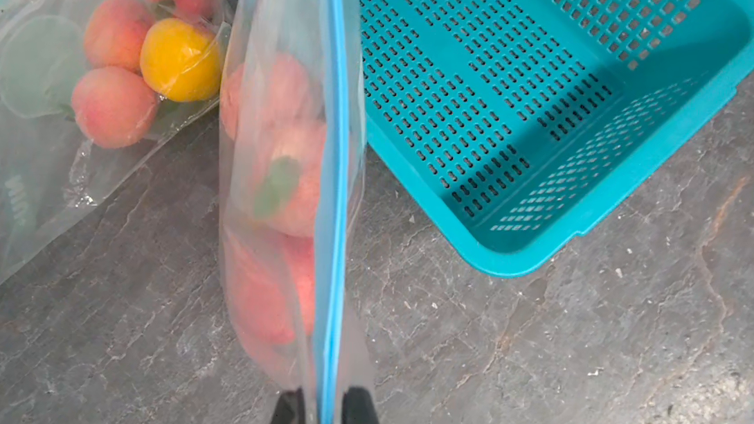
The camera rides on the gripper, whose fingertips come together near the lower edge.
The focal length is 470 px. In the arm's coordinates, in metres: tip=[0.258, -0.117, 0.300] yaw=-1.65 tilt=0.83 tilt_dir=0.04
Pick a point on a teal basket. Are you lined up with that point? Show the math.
Teal basket: at (561, 39)
Spot straight below the gripper: (372, 363)
Gap right in the image ≈ 0.184 m
Gap up in the image ≈ 0.262 m
Image right, in the arm's axes = (cos(yaw), sin(yaw)) = (cos(-1.65), sin(-1.65)) = (-0.079, -0.997)
Image up, in the arm's axes = (-sin(yaw), cos(yaw)) = (0.997, -0.079)
Move = gap right * image right + gap up * image up = 0.184 * (-0.079, -0.997) + 0.262 * (0.997, -0.079) = (0.247, -0.204) m
Goal = tip + move = (0.258, -0.117) + (0.247, -0.204) = (0.505, -0.321) m
Length of the move = sqrt(0.247^2 + (-0.204)^2) = 0.320 m
Lined up (within 0.02 m)? 0.320 >= 0.02, so no
